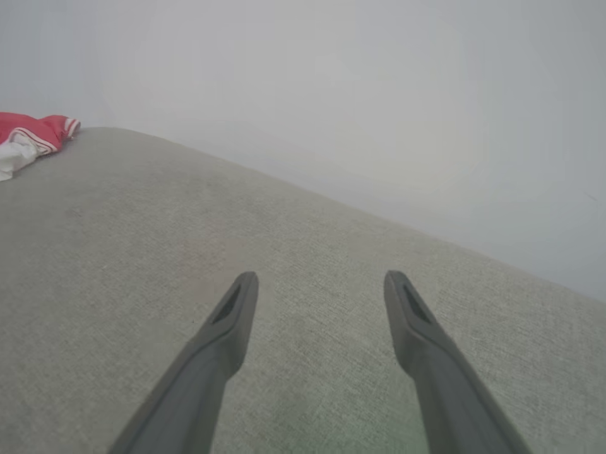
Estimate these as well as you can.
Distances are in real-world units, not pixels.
Operator: What is the distance between the spot at pixel (270, 327) and the spot at pixel (20, 408), measured point to point? Answer in a sentence.
Robot: Measured point to point, the spot at pixel (270, 327) and the spot at pixel (20, 408) are 141 millimeters apart.
Operator: Depth estimate for the spot at pixel (567, 89), please. Answer in a sentence.
Robot: The estimated depth of the spot at pixel (567, 89) from the camera is 263 millimeters.
Operator: Give the depth of the spot at pixel (250, 17) relative to the camera. Answer in a sentence.
Robot: The spot at pixel (250, 17) lies at roughly 400 millimeters from the camera.
